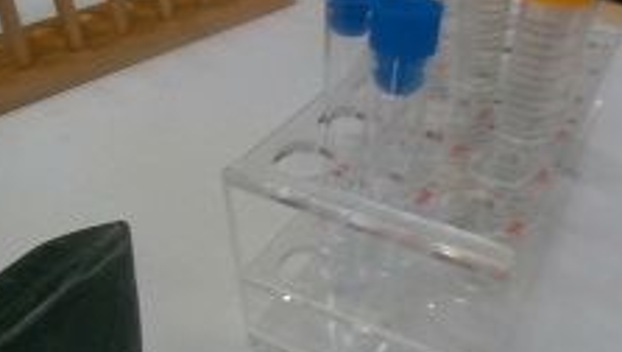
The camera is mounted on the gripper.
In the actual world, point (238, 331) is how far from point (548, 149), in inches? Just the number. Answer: 4.7
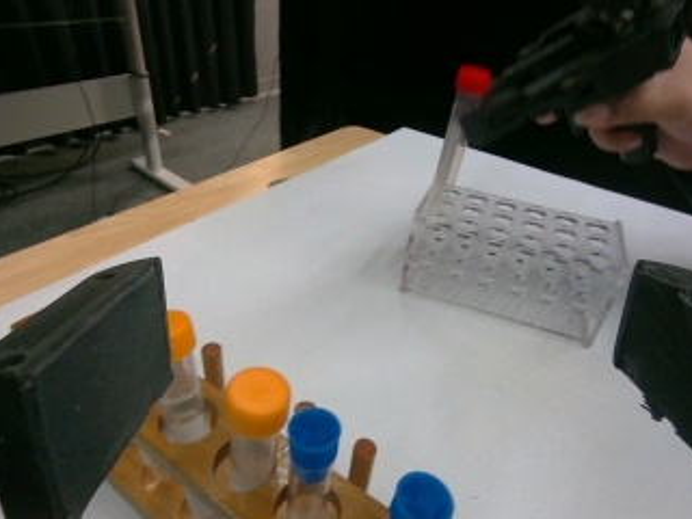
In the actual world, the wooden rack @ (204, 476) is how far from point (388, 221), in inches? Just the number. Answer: 14.2
